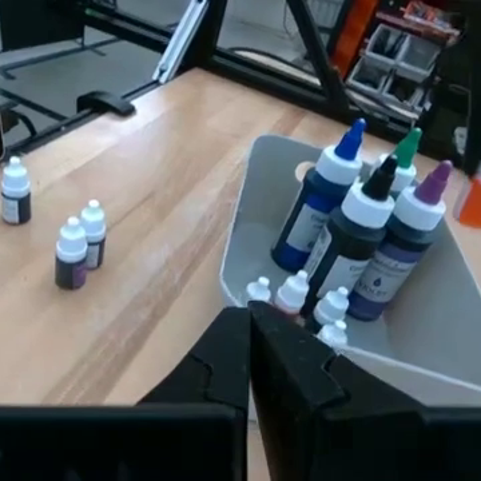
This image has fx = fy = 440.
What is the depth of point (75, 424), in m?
0.036
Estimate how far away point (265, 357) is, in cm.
8.4
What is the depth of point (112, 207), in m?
0.346
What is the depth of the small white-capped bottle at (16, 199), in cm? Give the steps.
Real size ≈ 4.7 cm
Edge pixels: (16, 156), (16, 223)
Apparent size = 223 − 156 = 67 px
Depth = focal length × real size / apparent size = 440 × 4.7 / 67 = 30.9 cm
